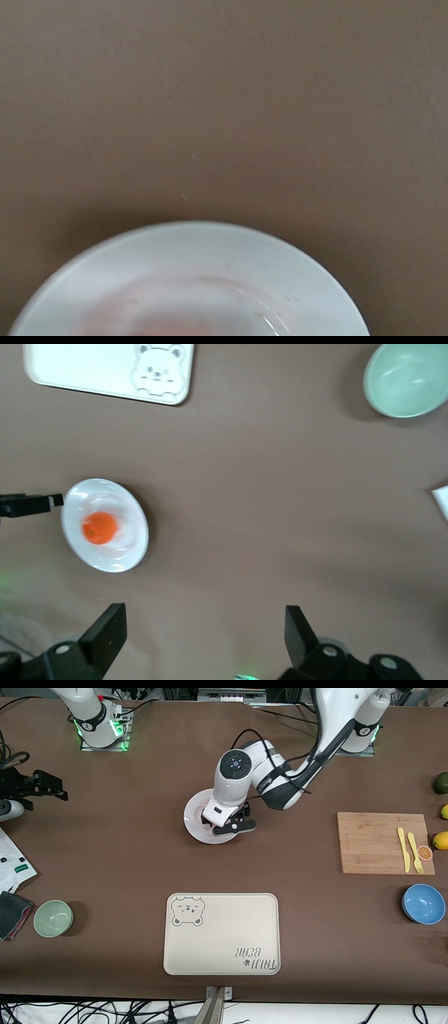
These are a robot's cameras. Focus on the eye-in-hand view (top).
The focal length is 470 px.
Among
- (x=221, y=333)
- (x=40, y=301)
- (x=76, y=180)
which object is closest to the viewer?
(x=40, y=301)

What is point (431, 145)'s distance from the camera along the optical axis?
1.011 feet

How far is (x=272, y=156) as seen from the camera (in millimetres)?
292

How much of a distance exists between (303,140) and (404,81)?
0.07m

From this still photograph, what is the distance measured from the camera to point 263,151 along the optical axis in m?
0.29

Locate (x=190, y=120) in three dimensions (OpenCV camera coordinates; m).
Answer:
(-0.020, -0.028, 0.280)

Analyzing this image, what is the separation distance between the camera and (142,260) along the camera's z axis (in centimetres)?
26.7

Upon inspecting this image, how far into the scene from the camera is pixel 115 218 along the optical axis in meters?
0.28

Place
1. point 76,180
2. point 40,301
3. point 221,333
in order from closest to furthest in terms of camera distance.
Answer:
1. point 40,301
2. point 76,180
3. point 221,333

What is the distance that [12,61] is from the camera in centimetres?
25.7

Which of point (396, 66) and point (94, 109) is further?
point (396, 66)

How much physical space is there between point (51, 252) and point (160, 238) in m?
0.07

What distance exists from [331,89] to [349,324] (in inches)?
5.43

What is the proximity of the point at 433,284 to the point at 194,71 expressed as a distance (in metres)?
0.21

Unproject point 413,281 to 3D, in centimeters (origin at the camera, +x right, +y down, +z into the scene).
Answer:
(12.1, 7.4, 31.9)

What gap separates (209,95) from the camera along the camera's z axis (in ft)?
0.92

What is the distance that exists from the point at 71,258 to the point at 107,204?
40 millimetres

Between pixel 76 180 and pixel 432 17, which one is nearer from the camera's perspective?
pixel 76 180

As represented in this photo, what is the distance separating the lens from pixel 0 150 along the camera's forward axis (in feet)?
0.86

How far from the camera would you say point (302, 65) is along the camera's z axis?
288 millimetres

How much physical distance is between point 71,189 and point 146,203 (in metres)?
0.05

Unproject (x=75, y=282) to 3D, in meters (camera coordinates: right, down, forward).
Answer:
(-0.085, 0.065, 0.259)

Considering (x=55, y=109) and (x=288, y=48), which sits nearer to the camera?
(x=55, y=109)
